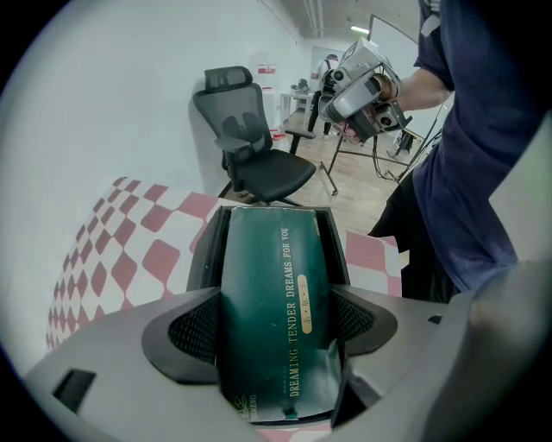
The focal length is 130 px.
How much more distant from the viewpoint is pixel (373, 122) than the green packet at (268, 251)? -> 5.4 centimetres
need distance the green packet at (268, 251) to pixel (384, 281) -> 22.1 centimetres
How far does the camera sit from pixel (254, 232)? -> 11.0 centimetres
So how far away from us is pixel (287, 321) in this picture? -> 7.7 centimetres
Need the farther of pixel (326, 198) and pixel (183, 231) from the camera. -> pixel (326, 198)
